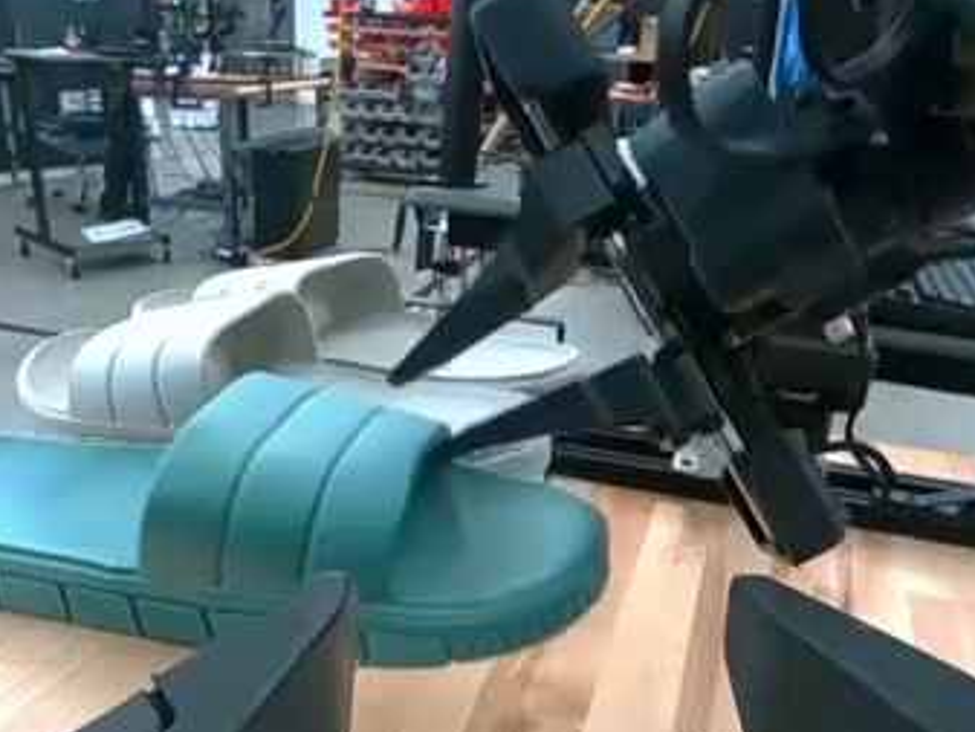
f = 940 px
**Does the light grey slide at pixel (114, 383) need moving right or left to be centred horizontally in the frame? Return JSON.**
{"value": "right"}

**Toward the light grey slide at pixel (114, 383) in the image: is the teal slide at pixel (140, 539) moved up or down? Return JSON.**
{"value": "up"}

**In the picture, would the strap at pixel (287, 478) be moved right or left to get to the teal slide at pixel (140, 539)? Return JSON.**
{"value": "left"}

